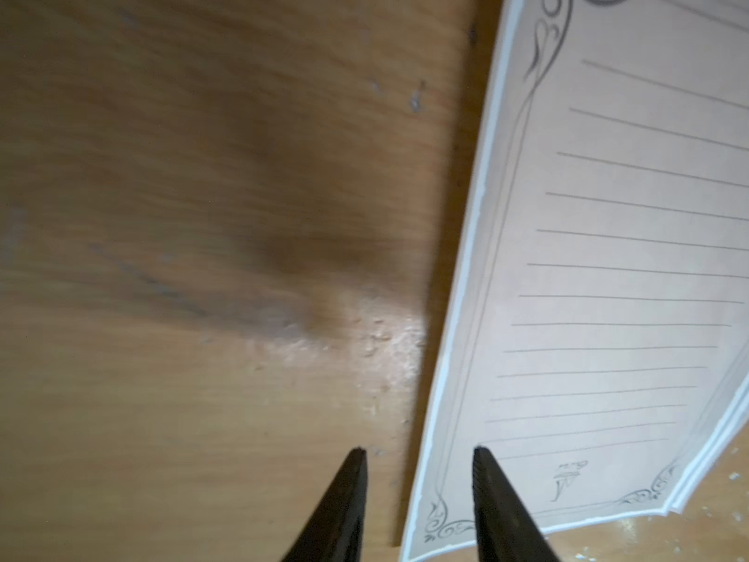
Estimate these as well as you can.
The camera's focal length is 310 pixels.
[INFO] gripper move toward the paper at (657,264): right 0.100 meters, up 0.037 meters, forward 0.057 meters
